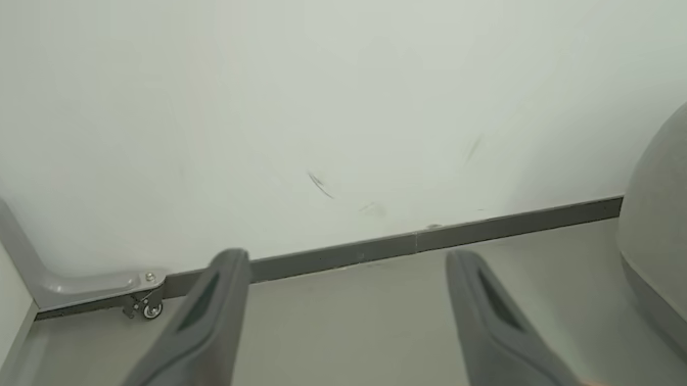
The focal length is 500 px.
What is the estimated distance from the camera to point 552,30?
77.7 centimetres

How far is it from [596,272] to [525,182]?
20.0cm

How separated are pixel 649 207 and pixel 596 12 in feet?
1.092

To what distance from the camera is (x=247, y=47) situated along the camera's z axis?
2.409 feet

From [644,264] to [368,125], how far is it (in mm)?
450

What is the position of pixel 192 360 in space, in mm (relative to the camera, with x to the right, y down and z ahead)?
(-23, 26, 76)

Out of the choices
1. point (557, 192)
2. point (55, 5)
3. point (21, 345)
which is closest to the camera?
point (55, 5)

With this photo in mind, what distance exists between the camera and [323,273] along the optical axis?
0.914 meters

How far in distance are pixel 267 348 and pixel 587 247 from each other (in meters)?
0.607

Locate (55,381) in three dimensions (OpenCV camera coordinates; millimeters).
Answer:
(-436, 286, 735)

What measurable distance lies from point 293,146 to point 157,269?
32.5 centimetres

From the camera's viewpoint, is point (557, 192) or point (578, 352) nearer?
point (578, 352)

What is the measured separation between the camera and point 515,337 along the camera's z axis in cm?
7.5

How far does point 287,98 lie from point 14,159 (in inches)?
16.58

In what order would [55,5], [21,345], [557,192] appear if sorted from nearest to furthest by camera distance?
[55,5]
[21,345]
[557,192]

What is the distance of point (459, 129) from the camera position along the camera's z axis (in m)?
0.837

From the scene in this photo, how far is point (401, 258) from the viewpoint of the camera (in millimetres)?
930

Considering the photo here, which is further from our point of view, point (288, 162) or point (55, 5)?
point (288, 162)

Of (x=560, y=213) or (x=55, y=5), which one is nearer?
(x=55, y=5)

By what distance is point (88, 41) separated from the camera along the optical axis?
0.702 metres

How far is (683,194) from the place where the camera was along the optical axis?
0.568 meters

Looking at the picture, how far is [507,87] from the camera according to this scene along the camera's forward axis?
2.668ft

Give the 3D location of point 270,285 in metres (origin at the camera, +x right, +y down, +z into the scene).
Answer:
(-0.132, 0.169, 0.897)
